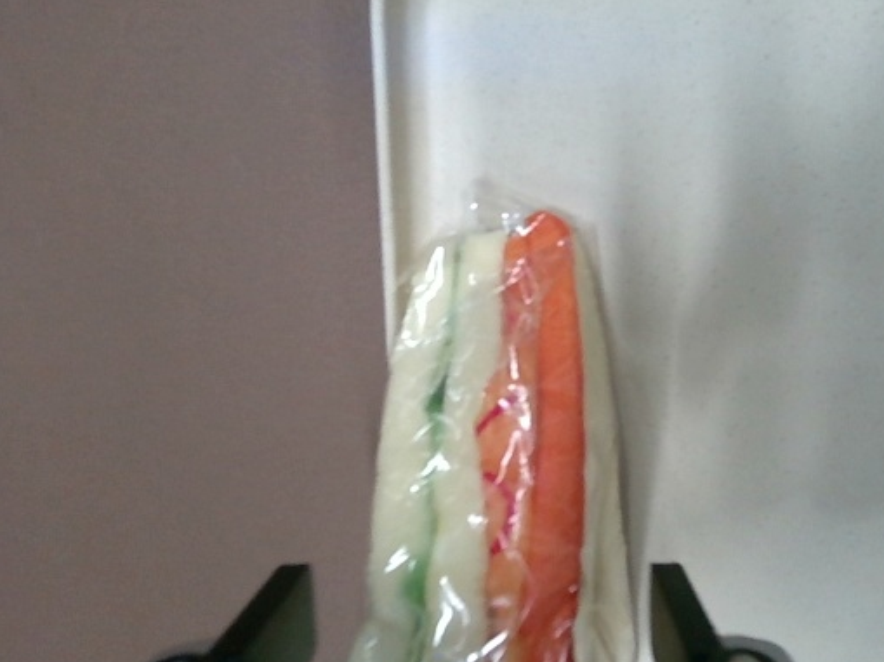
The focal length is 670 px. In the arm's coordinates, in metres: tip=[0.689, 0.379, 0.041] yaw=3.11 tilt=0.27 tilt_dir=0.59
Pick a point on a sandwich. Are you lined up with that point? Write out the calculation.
Sandwich: pixel (495, 504)
Spot straight below the gripper: (486, 578)
Gap right in the picture: about 0.004 m
Gap up in the picture: about 0.022 m
Picture right, in the arm's axes = (cos(yaw), sin(yaw)) = (cos(3.11), sin(3.11)) = (-1.000, 0.032)
Picture up, in the arm's axes = (-sin(yaw), cos(yaw)) = (-0.032, -1.000)
Move = gap right * picture right + gap up * picture up = 0.004 * (-1.000, 0.032) + 0.022 * (-0.032, -1.000) = (-0.005, -0.022) m
Goal = tip + move = (0.689, 0.379) + (-0.005, -0.022) = (0.684, 0.357) m
Distance to move = sqrt((-0.005)^2 + (-0.022)^2) = 0.023 m
Lined up (within 0.02 m)? 0.023 >= 0.02, so no
